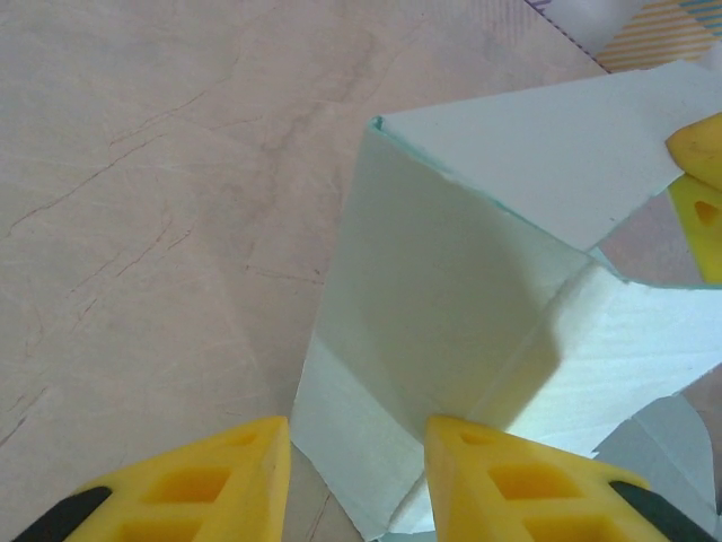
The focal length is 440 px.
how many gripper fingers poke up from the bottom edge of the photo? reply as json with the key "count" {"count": 2}
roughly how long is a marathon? about 42.2 km
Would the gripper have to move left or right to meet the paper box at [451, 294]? right
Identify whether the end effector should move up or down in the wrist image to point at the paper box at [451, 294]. up
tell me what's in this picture a folded pale cardboard piece, like an open box, sits on a veined, marble-look surface in front of a gripper, with a bit of striped patterned material in the top corner.
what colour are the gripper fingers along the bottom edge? they're yellow.
